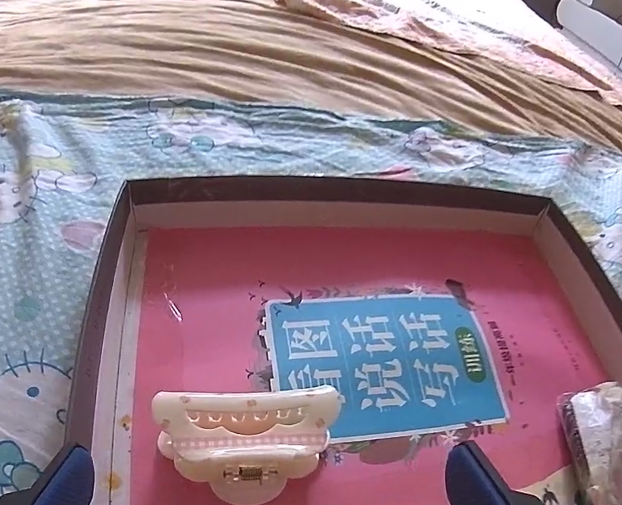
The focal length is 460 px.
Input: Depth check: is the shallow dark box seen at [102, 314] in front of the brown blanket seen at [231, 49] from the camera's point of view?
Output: Yes
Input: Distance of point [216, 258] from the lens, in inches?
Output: 10.4 inches
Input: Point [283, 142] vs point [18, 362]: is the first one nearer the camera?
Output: No
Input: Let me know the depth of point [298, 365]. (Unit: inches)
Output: 8.5 inches
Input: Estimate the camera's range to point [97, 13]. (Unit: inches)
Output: 25.6 inches
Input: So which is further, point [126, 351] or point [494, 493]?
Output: Point [126, 351]
